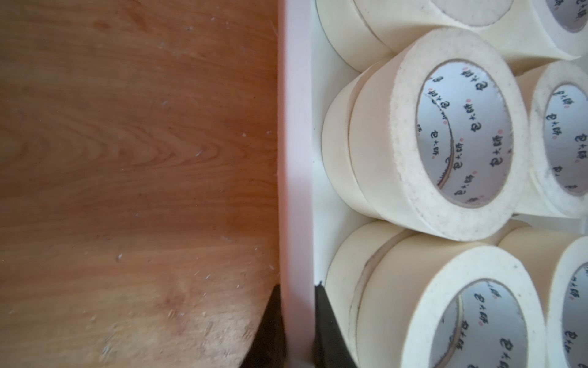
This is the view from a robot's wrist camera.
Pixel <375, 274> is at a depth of 12 centimeters.
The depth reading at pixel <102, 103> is 12 centimeters.
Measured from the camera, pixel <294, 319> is 6 centimeters away.
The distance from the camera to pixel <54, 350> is 11 centimeters.
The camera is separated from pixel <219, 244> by 14 centimeters.
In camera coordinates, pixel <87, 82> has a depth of 12 centimeters.
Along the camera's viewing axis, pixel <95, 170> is 12 centimeters out.
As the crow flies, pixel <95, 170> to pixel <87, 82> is 5 centimeters.
